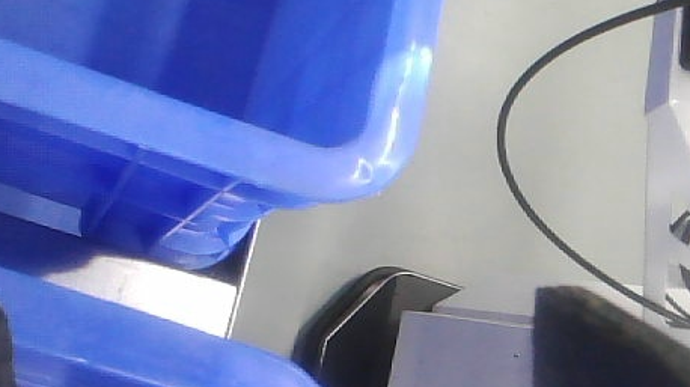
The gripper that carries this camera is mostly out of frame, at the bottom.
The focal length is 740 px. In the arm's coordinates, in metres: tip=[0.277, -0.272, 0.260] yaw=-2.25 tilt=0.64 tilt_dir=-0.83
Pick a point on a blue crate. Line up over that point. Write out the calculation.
Blue crate: pixel (170, 38)
Spot straight below the gripper: (234, 382)
Gap right in the picture ≈ -0.021 m
Gap up in the picture ≈ 0.163 m
Picture right, in the arm's axes = (cos(yaw), sin(yaw)) = (cos(-2.25), sin(-2.25)) = (-0.628, -0.778)
Picture up, in the arm's axes = (-sin(yaw), cos(yaw)) = (0.778, -0.628)
Move = gap right · picture right + gap up · picture up = -0.021 · (-0.628, -0.778) + 0.163 · (0.778, -0.628) = (0.140, -0.086) m
New position = tip + move = (0.277, -0.272) + (0.140, -0.086) = (0.417, -0.358) m
Distance to move = √(0.140² + (-0.086)²) = 0.164 m
Lined up to begin with (within 0.02 m)? 0.164 ≥ 0.02, so no
